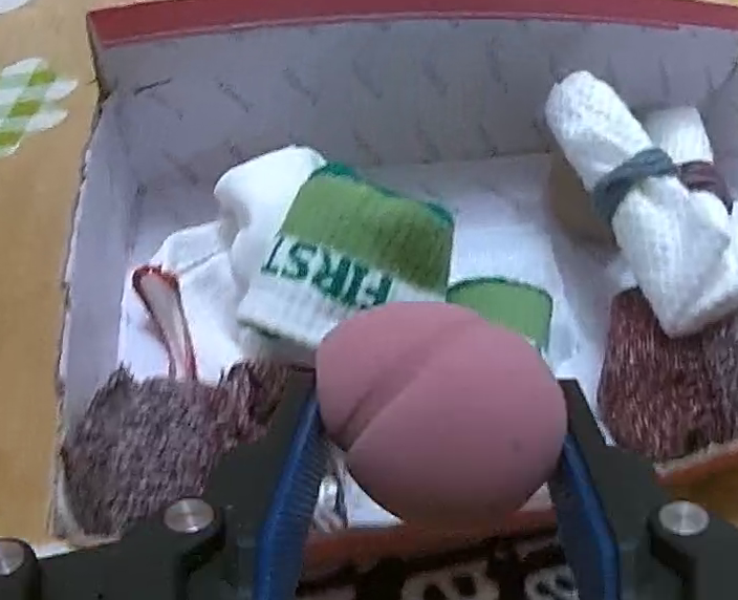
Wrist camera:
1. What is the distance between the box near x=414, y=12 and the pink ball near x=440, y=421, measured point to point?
16.9 cm.
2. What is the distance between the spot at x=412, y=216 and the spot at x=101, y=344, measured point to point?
11.1 cm.
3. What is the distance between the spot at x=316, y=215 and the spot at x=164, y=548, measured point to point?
11.5 cm.
